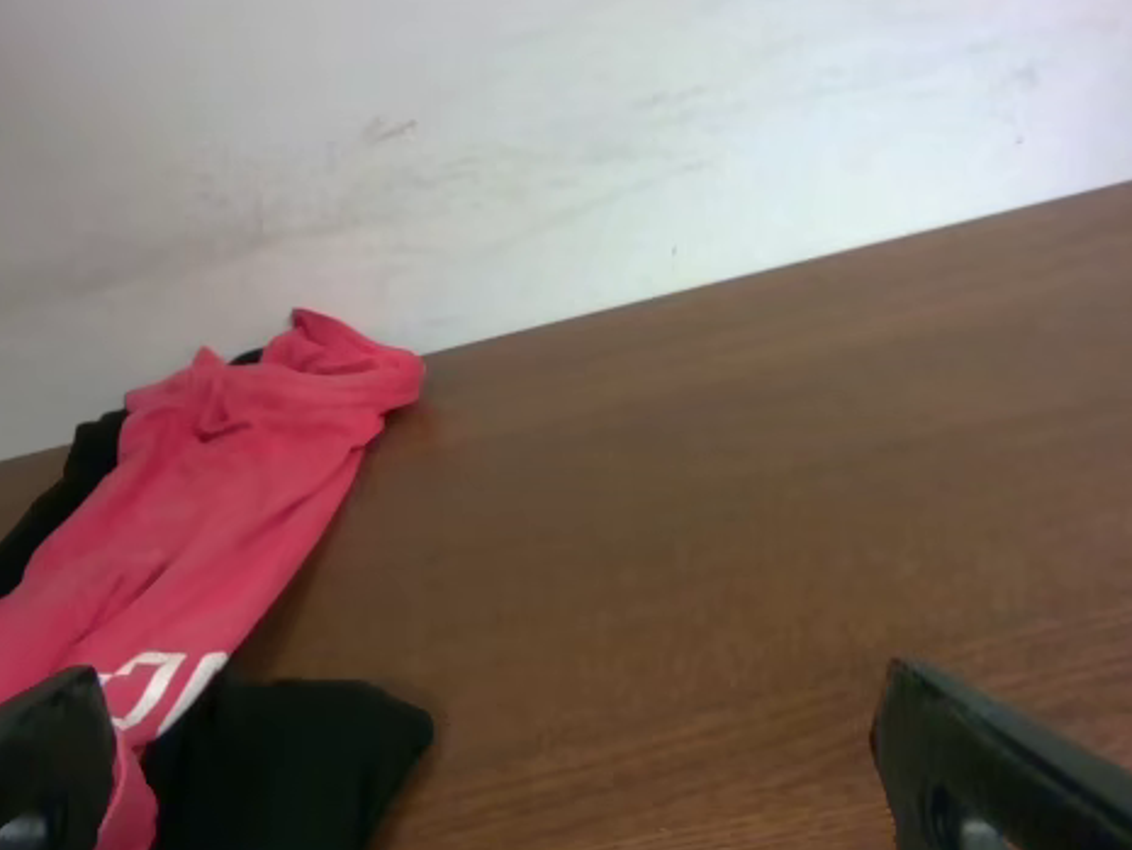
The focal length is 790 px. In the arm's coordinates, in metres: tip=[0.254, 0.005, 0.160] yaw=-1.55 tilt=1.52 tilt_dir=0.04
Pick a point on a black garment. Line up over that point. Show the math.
Black garment: pixel (278, 768)
Spot straight below the gripper: below the picture
Offset right in the picture ~ -0.119 m
Offset up in the picture ~ 0.125 m
Picture right, in the arm's axes = (cos(yaw), sin(yaw)) = (cos(-1.55), sin(-1.55)) = (0.021, -1.000)
Picture up, in the arm's axes = (-sin(yaw), cos(yaw)) = (1.000, 0.021)
Move = offset right * picture right + offset up * picture up = -0.119 * (0.021, -1.000) + 0.125 * (1.000, 0.021) = (0.123, 0.122) m
Target = tip + move = (0.254, 0.005) + (0.123, 0.122) = (0.377, 0.127) m
Distance to move = sqrt(0.123**2 + 0.122**2) = 0.173 m
Lined up to begin with (within 0.02 m)? 0.173 >= 0.02, so no
